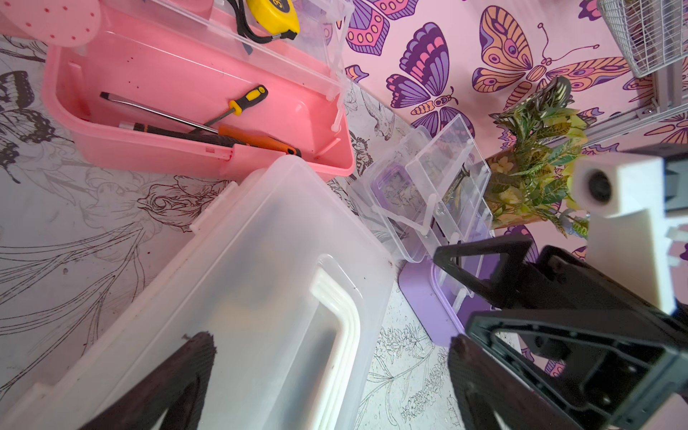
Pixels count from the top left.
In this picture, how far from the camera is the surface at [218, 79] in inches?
11.9 inches

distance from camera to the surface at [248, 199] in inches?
5.8 inches

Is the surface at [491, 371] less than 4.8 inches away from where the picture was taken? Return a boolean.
True

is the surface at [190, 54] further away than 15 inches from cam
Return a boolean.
False

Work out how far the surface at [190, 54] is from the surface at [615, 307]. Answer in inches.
16.7 inches

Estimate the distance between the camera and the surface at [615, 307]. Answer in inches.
5.6 inches

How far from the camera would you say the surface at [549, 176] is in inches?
17.5 inches

